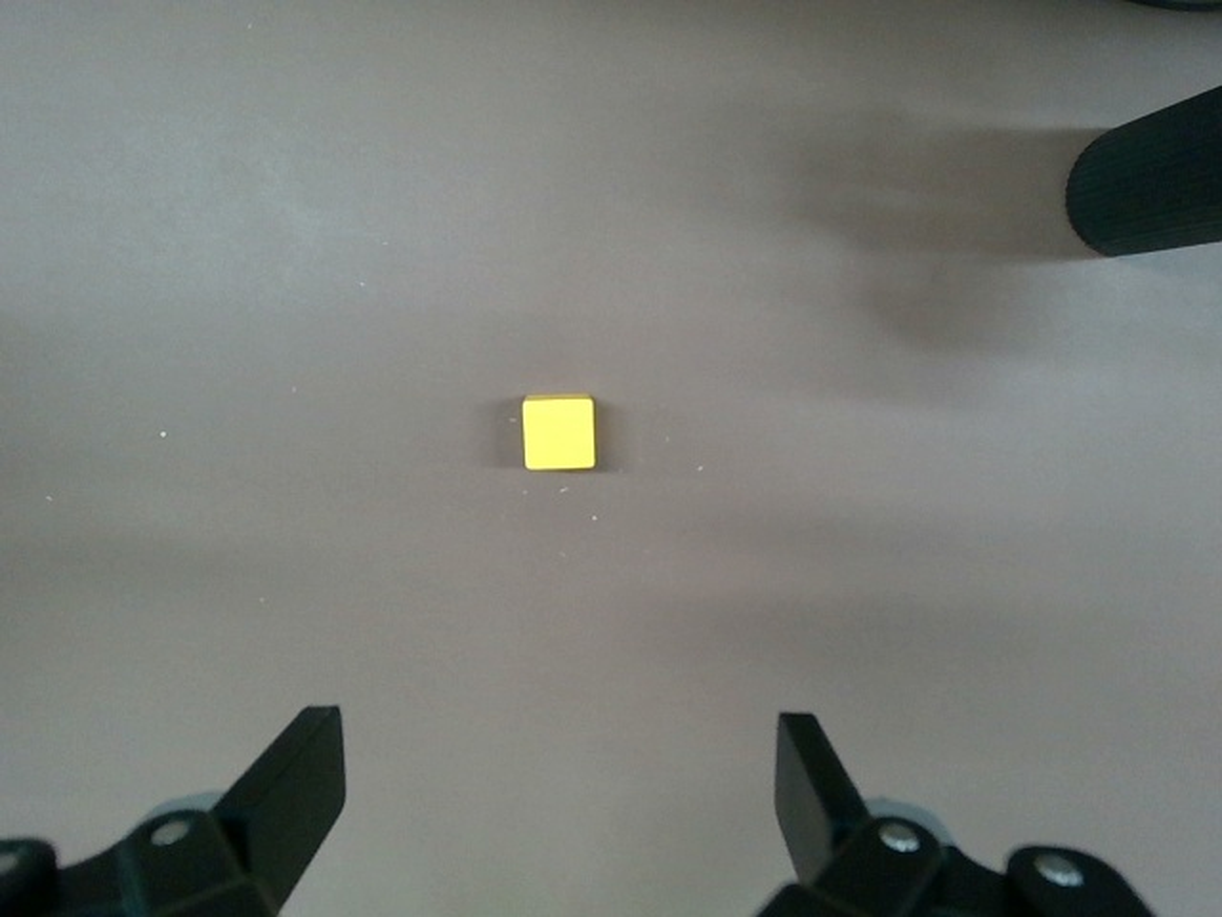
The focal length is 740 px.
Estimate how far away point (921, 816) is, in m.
0.653
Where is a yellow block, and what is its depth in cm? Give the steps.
Pixel: (558, 421)
Opposite edges: (558, 394), (558, 469)
Size in the image = 469 − 394 = 75 px
Physical size ≈ 5.3 cm
Depth = focal length × physical size ÷ size in the image = 740 × 5.3 ÷ 75 = 52.3 cm
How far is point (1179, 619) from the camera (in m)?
0.634
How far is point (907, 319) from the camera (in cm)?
57.8
